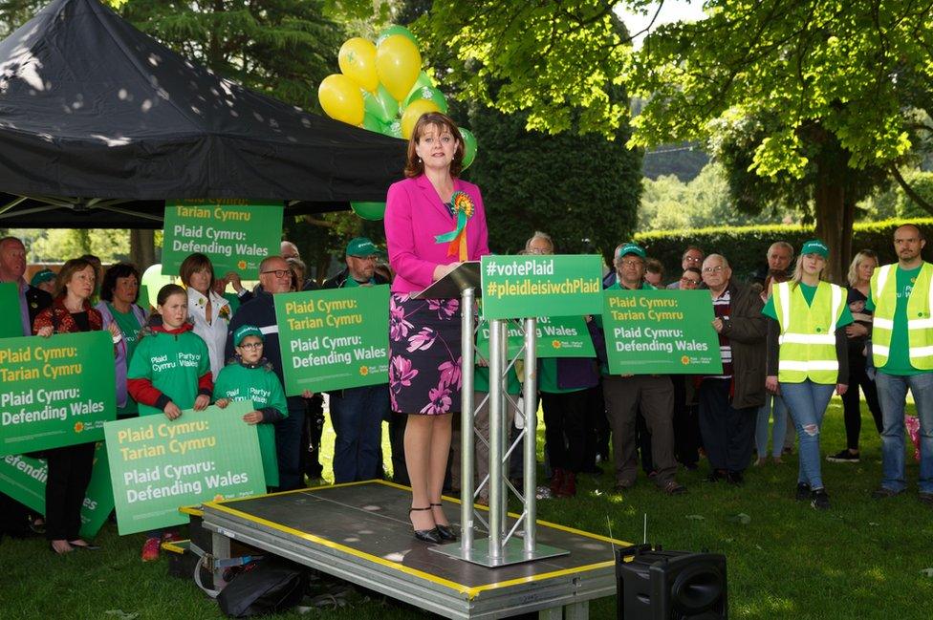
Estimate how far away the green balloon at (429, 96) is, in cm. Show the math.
Opposite edges: (406, 100), (448, 107)
True size ≈ 36.0 cm
Size in pixels = √((448 - 406)² + (107 - 100)²) = 43 px
Focal length ≈ 1040 px
Distance = focal length × true size / size in pixels = 1040 × 36.0 / 43 = 870.7 cm
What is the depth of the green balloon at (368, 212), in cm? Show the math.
Opposite edges: (351, 209), (385, 209)
True size ≈ 27.1 cm
Size in pixels = 385 - 351 = 34 px
Distance = focal length × true size / size in pixels = 1040 × 27.1 / 34 = 828.9 cm
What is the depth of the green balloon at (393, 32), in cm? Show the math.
Opposite edges: (375, 40), (416, 40)
True size ≈ 34.9 cm
Size in pixels = 416 - 375 = 41 px
Distance = focal length × true size / size in pixels = 1040 × 34.9 / 41 = 885.3 cm
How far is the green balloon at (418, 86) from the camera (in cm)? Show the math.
Opposite edges: (406, 97), (432, 81)
True size ≈ 26.6 cm
Size in pixels = √((432 - 406)² + (97 - 81)²) = 31 px
Distance = focal length × true size / size in pixels = 1040 × 26.6 / 31 = 892.4 cm
